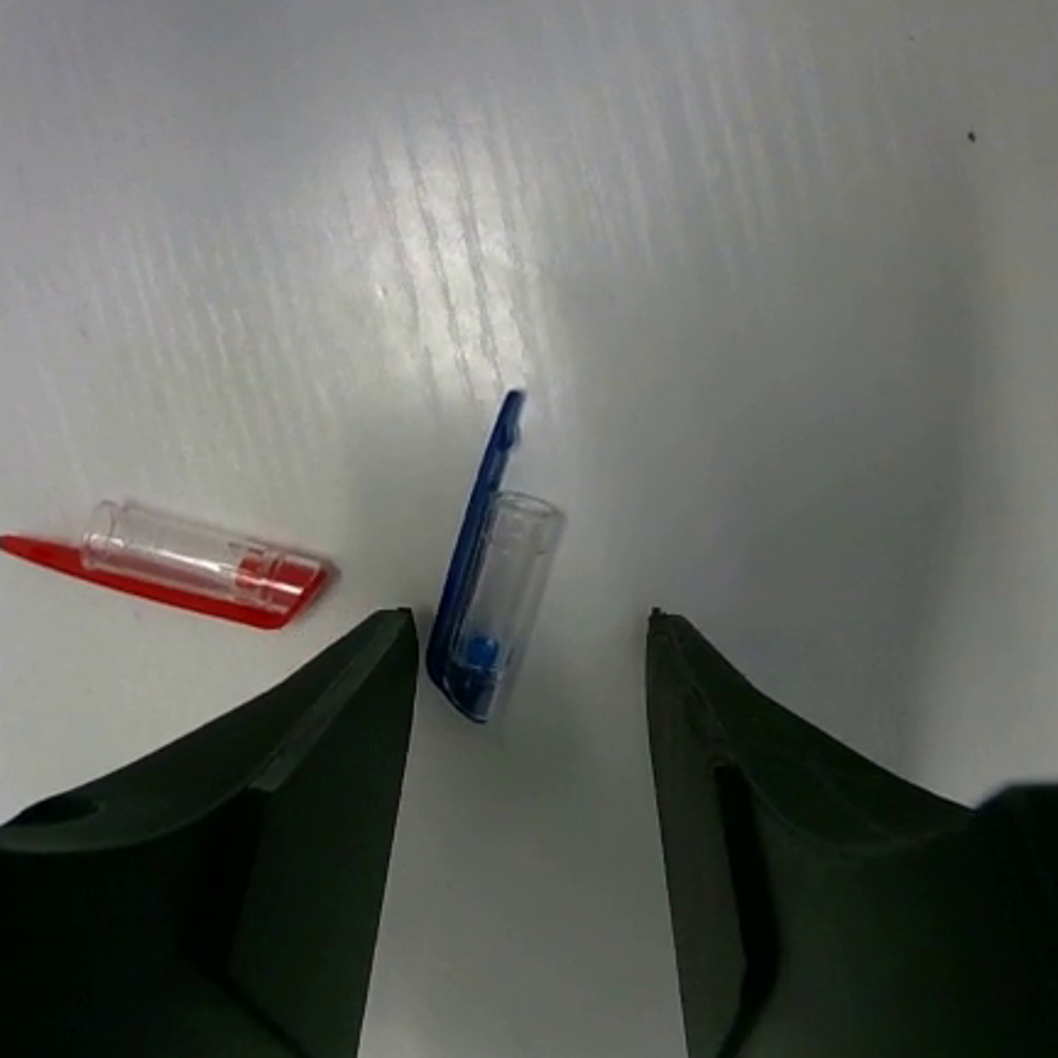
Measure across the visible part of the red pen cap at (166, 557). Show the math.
Physical span: about 1.5 cm
Edges: (154, 602), (178, 515)
Apparent span = sqrt((178 - 154)^2 + (602 - 515)^2) = 90 px
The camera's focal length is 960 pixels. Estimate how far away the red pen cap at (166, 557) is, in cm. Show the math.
Distance from the camera = focal length * physical span / apparent span = 960 * 1.5 / 90 = 16.0 cm
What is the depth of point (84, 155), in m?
0.140
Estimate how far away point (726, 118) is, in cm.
13.5
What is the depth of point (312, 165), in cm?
13.9
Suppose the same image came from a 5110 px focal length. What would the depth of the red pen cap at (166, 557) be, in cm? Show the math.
Distance from the camera = focal length * physical span / apparent span = 5110 * 1.5 / 90 = 85.2 cm
